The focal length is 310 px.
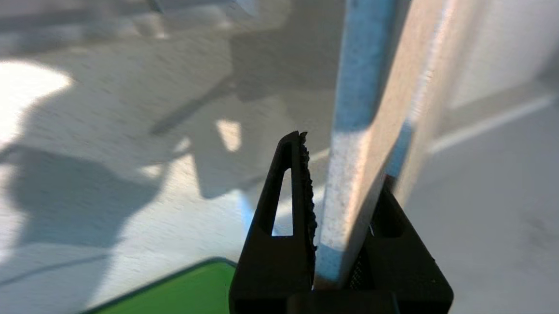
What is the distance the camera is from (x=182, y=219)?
316 mm

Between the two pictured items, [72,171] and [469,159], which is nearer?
[72,171]

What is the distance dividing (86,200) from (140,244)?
0.081m

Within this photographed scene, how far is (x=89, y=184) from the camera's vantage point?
0.238m

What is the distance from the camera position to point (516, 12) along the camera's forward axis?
0.320 metres

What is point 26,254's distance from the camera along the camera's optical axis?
0.247 m

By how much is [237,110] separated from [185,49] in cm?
7.0

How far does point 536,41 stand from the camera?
1.234 ft

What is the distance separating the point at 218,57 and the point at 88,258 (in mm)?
217

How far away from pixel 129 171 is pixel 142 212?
0.052 m

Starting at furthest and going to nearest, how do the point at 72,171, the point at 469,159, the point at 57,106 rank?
the point at 469,159
the point at 72,171
the point at 57,106

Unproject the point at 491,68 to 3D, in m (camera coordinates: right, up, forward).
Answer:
(0.266, 0.112, 0.375)

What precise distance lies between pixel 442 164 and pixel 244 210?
294 millimetres

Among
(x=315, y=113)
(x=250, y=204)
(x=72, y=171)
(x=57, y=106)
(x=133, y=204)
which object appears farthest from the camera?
(x=250, y=204)

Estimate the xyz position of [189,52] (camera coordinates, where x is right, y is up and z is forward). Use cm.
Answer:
(-6.2, 7.2, 21.2)

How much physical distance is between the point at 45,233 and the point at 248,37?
21.8 centimetres

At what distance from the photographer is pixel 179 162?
26.7cm

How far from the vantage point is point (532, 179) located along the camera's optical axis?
428mm

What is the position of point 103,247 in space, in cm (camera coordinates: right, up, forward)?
(-16.0, -8.2, 28.4)

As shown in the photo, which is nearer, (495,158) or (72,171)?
(72,171)

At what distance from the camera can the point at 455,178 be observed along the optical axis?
0.436m

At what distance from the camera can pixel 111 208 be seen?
0.262m
